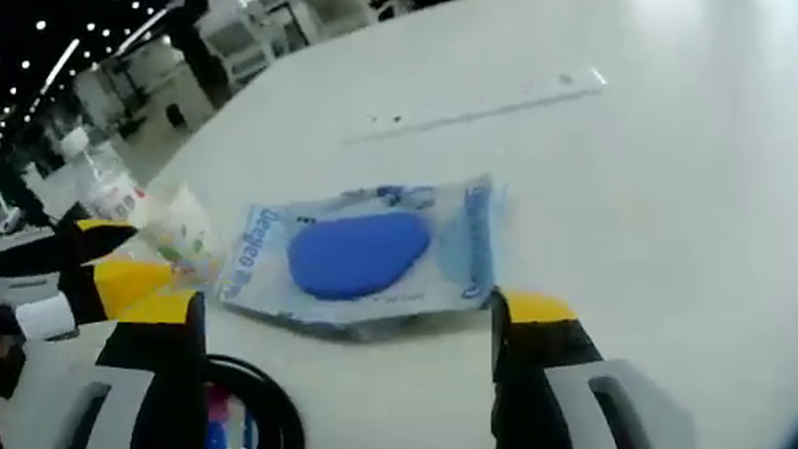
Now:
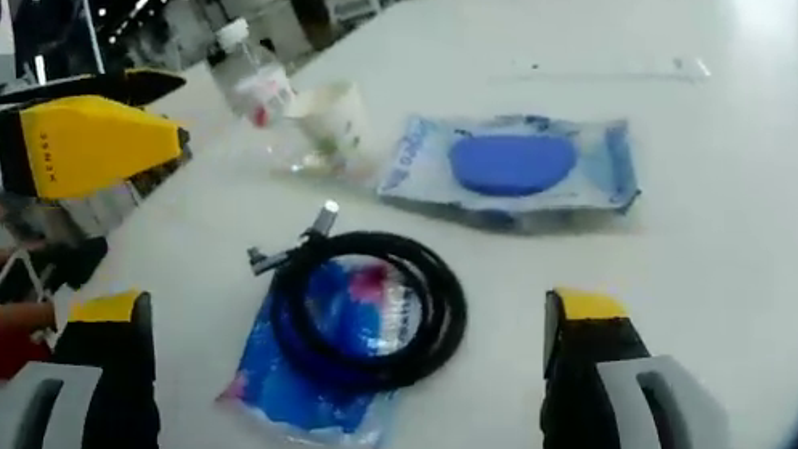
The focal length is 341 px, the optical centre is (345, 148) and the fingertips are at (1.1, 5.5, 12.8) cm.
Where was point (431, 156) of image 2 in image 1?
[272, 253]
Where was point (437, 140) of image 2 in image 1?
[279, 232]
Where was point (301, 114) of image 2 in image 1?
[142, 222]
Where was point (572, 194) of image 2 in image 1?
[413, 296]
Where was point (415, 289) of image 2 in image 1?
[250, 412]
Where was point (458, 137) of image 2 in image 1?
[301, 226]
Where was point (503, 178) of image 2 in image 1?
[341, 278]
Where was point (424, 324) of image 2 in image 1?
[259, 448]
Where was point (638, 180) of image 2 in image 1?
[496, 268]
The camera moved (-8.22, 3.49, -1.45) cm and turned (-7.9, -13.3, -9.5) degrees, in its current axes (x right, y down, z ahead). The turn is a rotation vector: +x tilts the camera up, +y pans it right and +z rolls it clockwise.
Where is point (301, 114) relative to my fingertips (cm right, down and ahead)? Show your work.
Match in image 1: (142, 222)
Lens distortion: too large to triangulate
Depth ≈ 32.8 cm
Right of the camera = (x - centre x) · depth / focal length = (301 - 345) · 32.8 / 341 = -4.2 cm
Down from the camera = (y - centre y) · depth / focal length = (114 - 148) · 32.8 / 341 = -3.3 cm
Offset = (right, down, depth) - fingertips = (-4.2, -3.3, 32.8) - (1.1, 5.5, 12.8) = (-5.3, -8.8, 20.0) cm
Would the fingertips close on that exact spot? no
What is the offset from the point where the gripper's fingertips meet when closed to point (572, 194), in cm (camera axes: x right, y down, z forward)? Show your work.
Match in image 1: (413, 296)
Lens distortion: too large to triangulate
Depth ≈ 18.9 cm
Right of the camera ≈ 15.1 cm
Down from the camera ≈ 3.1 cm
Offset = (right, down, depth) - fingertips = (15.1, 3.1, 18.9) - (1.1, 5.5, 12.8) = (14.0, -2.4, 6.1) cm
Would the fingertips close on that exact spot? no
